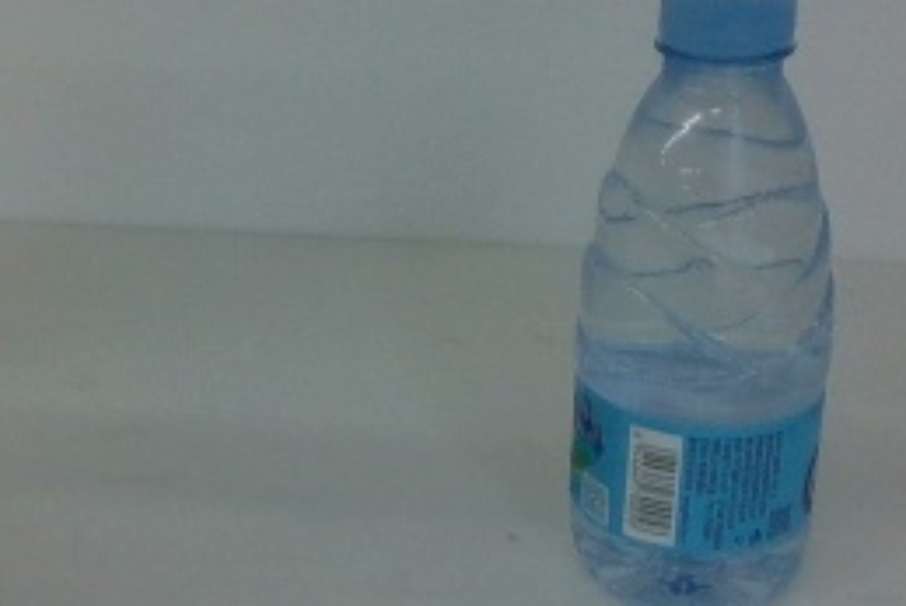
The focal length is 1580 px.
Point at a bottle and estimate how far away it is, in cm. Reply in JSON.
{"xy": [704, 303], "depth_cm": 38.1}
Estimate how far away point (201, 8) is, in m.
0.619
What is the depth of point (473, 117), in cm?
62.9
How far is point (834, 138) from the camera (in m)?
0.616
